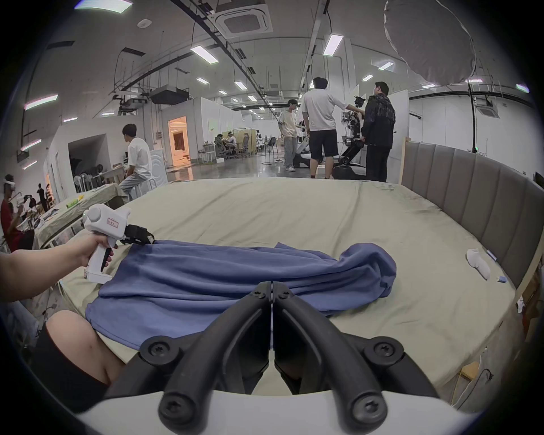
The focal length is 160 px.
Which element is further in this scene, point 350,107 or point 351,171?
point 351,171

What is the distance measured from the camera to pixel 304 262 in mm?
282

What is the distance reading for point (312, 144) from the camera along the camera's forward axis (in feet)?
7.25

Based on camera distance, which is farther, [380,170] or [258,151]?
[258,151]

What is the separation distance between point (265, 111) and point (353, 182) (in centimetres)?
767.7

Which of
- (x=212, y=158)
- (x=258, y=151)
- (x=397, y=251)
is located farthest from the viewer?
(x=258, y=151)

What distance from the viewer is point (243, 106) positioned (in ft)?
22.08

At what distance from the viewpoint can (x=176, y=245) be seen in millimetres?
361

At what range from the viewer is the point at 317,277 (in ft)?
0.82

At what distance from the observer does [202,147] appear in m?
6.47

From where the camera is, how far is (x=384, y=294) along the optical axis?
0.23 metres

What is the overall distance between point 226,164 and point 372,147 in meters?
4.73

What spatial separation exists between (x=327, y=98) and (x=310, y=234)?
223.1 cm

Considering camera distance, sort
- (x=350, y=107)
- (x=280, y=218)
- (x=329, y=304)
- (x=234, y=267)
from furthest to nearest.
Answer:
(x=350, y=107) → (x=280, y=218) → (x=234, y=267) → (x=329, y=304)

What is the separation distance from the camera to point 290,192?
78.6 cm

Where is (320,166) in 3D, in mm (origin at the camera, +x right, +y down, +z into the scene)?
(1052, -1113, 3253)

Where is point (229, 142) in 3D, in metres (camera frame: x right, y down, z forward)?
(-1.832, -3.290, 6.354)

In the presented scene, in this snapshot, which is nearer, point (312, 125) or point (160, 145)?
point (312, 125)

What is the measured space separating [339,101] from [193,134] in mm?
6770

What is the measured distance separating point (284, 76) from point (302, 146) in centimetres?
542.6

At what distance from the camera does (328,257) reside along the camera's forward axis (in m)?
0.33

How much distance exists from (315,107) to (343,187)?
166.4cm

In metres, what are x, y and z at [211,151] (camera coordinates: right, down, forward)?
(-2.609, -2.887, 6.283)
